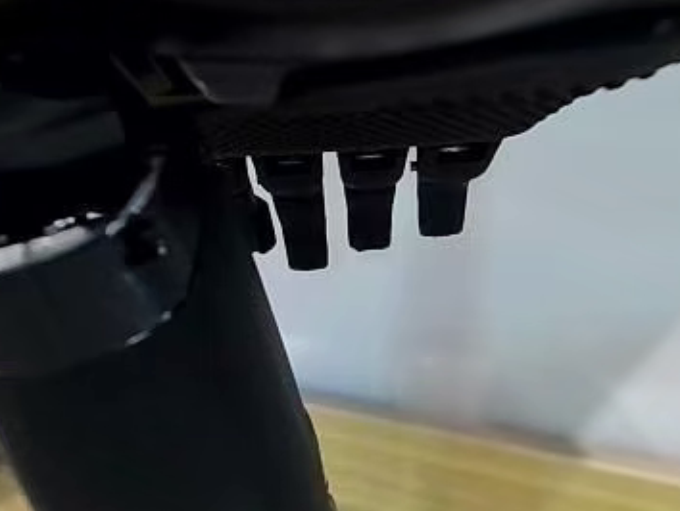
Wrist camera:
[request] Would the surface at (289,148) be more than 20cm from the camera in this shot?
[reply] no
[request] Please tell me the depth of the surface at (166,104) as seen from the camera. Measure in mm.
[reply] Roughly 62mm from the viewpoint.
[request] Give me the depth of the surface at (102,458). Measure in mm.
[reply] Around 60mm.
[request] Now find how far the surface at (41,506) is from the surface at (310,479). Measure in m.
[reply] They're about 0.031m apart.
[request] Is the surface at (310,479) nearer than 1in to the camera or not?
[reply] no
